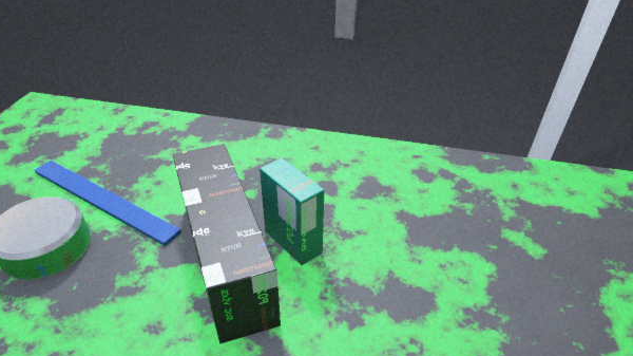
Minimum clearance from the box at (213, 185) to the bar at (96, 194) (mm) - 10 millimeters
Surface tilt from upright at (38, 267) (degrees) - 0°
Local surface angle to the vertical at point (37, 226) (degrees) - 90°
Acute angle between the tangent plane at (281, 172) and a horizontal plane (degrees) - 0°
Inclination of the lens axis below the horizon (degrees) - 38°
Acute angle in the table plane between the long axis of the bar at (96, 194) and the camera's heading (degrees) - 58°
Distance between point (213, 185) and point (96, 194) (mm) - 177 millimeters
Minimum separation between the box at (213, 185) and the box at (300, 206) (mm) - 19 millimeters
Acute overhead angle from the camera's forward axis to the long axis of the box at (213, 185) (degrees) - 21°
